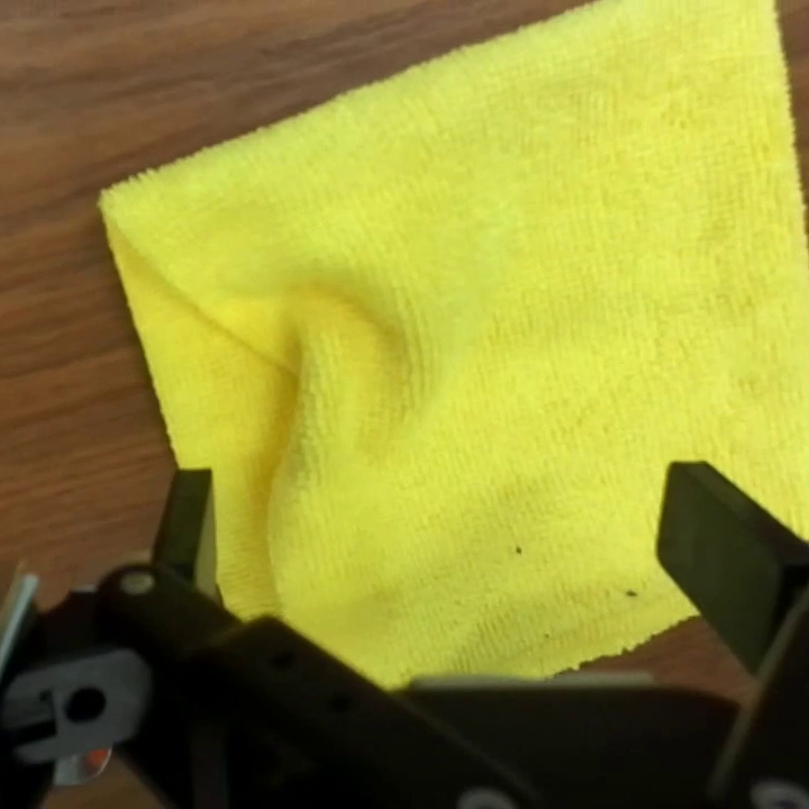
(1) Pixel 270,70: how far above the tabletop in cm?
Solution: 0.0 cm.
